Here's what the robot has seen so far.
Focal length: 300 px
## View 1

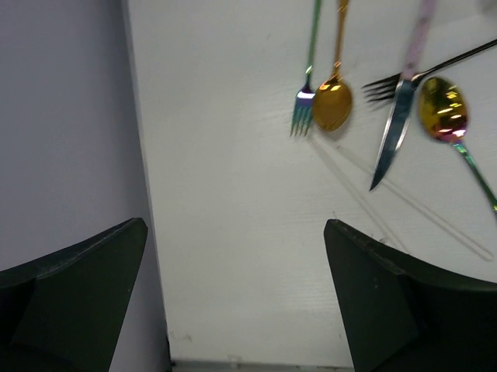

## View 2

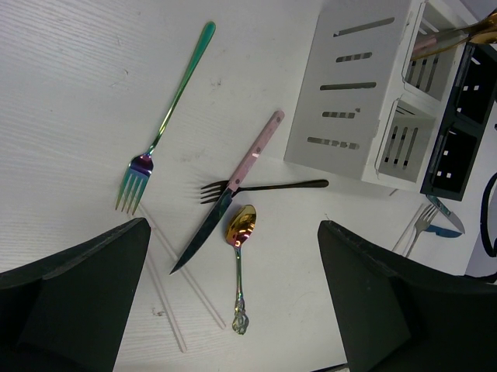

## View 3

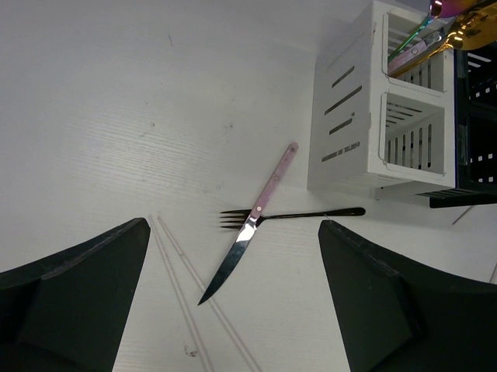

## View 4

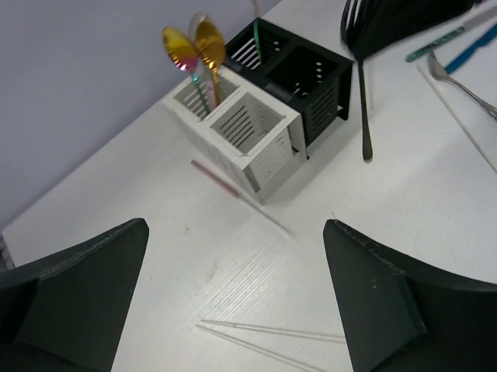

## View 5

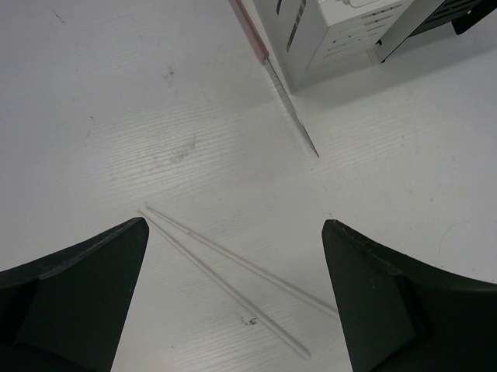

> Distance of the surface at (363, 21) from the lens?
approx. 22.4 centimeters
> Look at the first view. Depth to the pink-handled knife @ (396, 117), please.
approx. 31.2 centimeters
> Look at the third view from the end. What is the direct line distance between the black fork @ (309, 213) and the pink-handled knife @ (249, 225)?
approx. 8.5 centimeters
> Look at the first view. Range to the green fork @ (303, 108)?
approx. 34.6 centimeters
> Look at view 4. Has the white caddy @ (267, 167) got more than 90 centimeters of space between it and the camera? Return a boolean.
false
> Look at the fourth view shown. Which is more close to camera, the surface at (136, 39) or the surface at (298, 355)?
the surface at (298, 355)
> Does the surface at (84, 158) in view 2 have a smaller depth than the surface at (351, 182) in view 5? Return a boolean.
true
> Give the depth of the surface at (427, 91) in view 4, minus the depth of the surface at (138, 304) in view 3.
17.4 centimeters
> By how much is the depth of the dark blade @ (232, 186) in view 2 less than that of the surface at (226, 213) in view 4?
14.1 centimeters
